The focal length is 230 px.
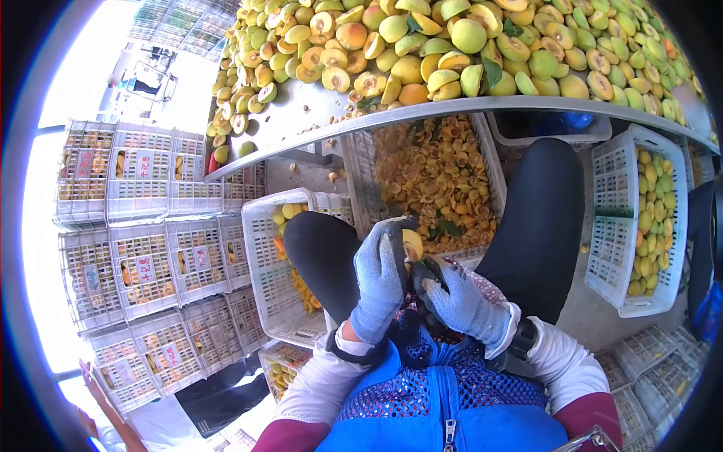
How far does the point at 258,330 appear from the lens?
3.444 ft

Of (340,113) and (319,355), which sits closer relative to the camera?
(319,355)

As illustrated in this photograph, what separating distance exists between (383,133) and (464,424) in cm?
75.3

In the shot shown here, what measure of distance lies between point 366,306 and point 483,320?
0.483ft

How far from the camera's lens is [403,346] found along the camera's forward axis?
28.5 centimetres

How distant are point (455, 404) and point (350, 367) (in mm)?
164

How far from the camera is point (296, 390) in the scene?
27.5 cm

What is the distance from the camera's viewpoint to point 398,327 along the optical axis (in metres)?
0.322

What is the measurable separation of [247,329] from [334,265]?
3.037 ft

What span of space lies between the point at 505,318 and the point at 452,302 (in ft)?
0.271

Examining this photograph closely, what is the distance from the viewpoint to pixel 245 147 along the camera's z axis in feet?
1.749

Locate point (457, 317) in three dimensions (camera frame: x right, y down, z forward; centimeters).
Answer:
(9.1, 10.1, 24.2)

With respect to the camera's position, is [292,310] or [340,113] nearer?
[340,113]

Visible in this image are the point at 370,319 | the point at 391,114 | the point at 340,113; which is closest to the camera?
the point at 370,319

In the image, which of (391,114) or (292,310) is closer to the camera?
(391,114)

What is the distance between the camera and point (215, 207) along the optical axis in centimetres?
81.5

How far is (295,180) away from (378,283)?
0.886 m

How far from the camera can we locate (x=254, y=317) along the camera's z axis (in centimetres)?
103.4

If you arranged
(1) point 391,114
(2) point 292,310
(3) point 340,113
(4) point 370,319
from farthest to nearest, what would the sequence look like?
(2) point 292,310 → (3) point 340,113 → (1) point 391,114 → (4) point 370,319

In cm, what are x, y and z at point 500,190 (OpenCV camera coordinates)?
(25.9, -8.2, 43.5)

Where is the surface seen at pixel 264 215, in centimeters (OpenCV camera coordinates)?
(-46.2, -5.9, 86.4)

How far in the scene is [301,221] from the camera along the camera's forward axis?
453mm

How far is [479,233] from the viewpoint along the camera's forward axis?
2.101 ft
